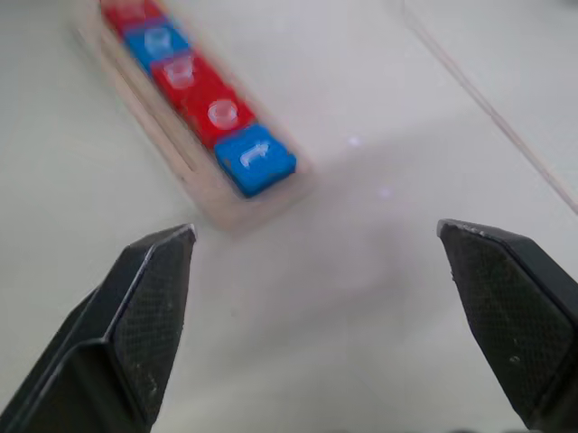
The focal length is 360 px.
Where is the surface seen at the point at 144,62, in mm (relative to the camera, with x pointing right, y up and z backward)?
(-75, 83, -190)

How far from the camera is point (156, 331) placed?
72mm

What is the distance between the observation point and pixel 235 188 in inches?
6.58

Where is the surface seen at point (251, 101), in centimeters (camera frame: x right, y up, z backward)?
(-1.7, 6.1, -18.8)

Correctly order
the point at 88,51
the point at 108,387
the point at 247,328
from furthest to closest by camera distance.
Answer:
the point at 88,51
the point at 247,328
the point at 108,387

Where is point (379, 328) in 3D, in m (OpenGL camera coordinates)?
(0.037, -0.044, -0.139)

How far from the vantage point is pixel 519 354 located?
68 mm

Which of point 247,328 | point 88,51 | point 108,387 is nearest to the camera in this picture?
point 108,387

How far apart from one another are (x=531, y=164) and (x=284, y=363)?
0.17 m

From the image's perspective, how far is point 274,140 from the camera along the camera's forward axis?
177 mm

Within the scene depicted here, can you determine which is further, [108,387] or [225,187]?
[225,187]

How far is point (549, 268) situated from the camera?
0.07m

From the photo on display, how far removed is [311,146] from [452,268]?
104 mm

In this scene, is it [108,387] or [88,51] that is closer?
[108,387]

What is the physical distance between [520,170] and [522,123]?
0.04 meters

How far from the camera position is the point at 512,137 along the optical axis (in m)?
0.20

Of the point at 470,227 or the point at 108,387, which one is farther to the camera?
the point at 470,227

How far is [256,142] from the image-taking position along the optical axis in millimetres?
175

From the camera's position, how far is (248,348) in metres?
0.13

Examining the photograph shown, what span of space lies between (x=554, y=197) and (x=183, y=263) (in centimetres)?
19.7

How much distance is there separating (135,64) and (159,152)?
0.06m

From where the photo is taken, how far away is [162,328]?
0.244 feet

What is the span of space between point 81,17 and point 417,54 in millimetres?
203
